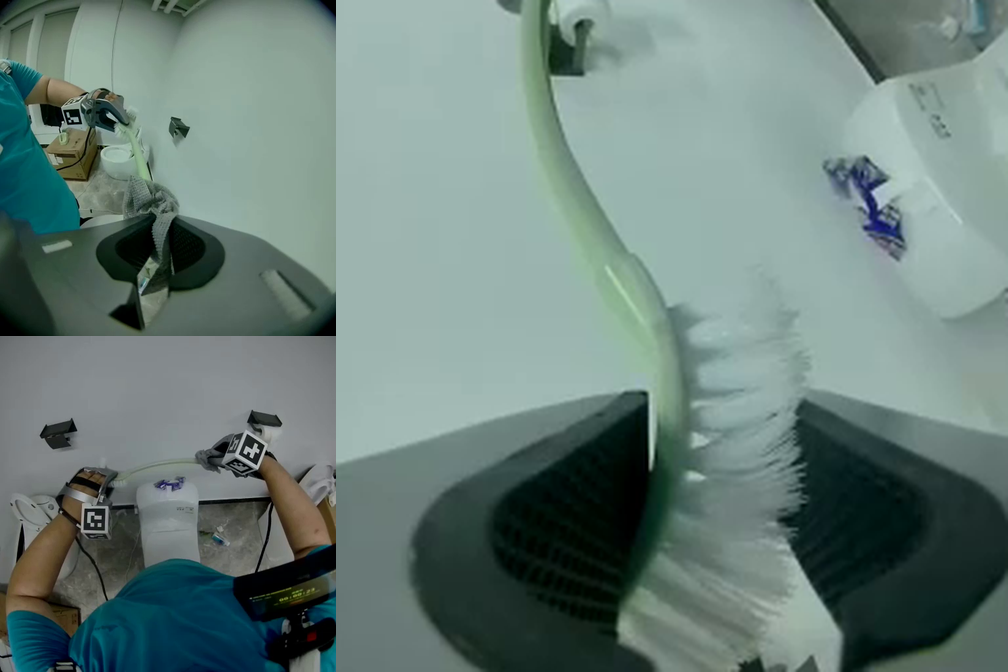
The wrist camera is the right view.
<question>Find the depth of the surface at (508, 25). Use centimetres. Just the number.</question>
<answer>67.9</answer>
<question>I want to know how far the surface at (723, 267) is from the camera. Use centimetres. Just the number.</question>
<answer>68.6</answer>
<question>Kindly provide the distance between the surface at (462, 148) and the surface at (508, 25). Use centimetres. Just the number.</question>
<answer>35.5</answer>
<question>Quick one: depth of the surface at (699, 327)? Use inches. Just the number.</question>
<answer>4.6</answer>
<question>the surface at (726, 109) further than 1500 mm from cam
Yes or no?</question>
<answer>no</answer>
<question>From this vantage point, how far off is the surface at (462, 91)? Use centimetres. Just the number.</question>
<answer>61.5</answer>
